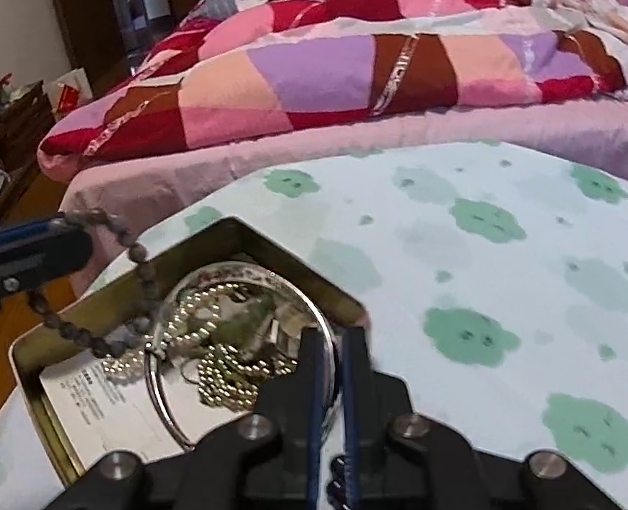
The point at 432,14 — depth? Around 38.5 inches.
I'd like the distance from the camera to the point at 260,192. Around 16.7 inches.
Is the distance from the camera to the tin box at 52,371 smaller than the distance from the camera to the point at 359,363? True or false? False.
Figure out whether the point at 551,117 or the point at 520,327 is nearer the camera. The point at 520,327.
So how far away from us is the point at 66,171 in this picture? Around 34.5 inches.
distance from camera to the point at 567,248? Around 12.4 inches.
